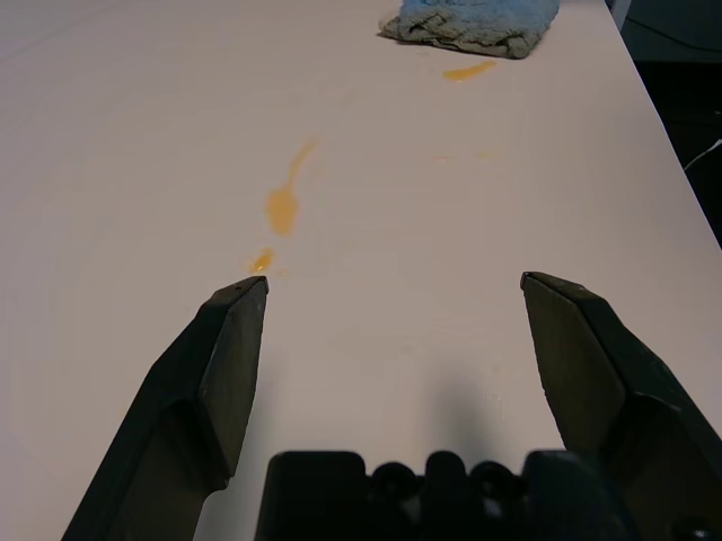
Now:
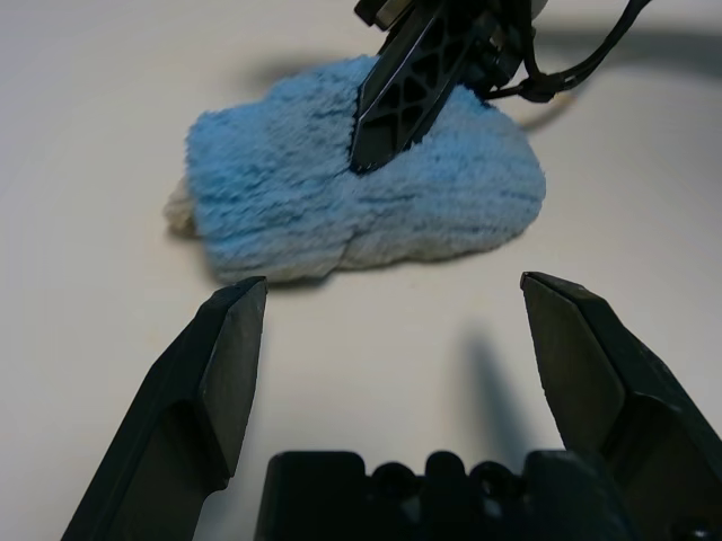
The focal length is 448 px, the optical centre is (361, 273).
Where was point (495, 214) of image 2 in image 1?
moved
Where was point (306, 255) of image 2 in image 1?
moved
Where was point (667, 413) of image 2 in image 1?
on the gripper
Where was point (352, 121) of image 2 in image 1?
moved
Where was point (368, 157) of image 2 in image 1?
moved
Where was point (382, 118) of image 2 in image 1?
moved
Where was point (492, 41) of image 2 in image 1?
moved
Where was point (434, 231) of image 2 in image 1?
moved
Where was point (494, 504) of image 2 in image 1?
on the gripper
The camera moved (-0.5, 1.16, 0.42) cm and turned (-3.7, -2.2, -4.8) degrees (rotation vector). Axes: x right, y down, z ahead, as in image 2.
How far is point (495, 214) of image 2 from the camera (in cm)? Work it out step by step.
In image 1: it moved, so can't triangulate
Estimated depth ≈ 18.7 cm
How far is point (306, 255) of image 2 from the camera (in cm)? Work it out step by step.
In image 1: it moved, so can't triangulate
Estimated depth ≈ 17.6 cm
